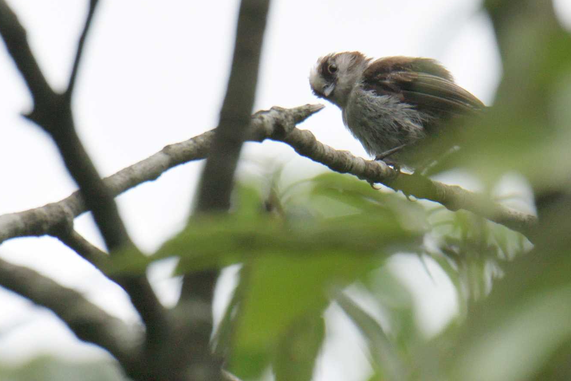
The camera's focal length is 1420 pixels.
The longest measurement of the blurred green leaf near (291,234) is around 4.2 inches.
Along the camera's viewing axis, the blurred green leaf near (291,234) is 19.0 inches out.
